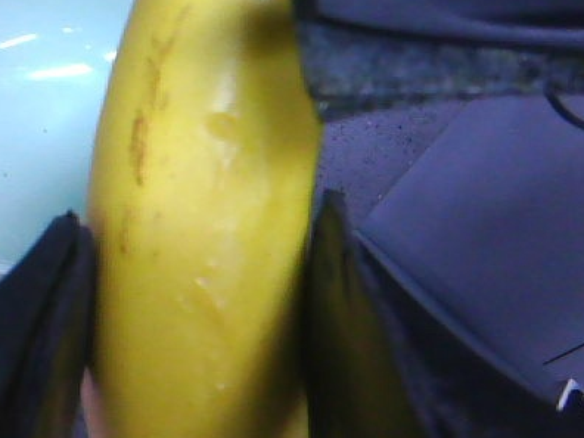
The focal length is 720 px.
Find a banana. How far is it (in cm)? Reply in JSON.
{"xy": [207, 146], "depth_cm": 10.9}
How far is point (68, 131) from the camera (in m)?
0.39
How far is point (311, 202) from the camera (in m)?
0.12
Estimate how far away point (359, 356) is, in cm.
9.4
